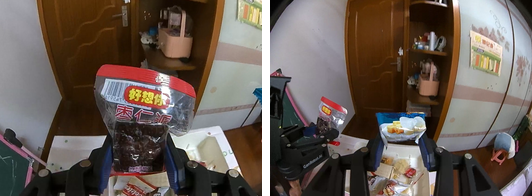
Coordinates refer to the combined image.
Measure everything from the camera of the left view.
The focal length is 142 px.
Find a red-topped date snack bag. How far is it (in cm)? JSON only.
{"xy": [144, 120], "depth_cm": 9.8}
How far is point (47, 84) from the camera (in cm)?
122.4
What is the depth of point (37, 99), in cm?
104.2
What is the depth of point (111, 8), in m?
1.01
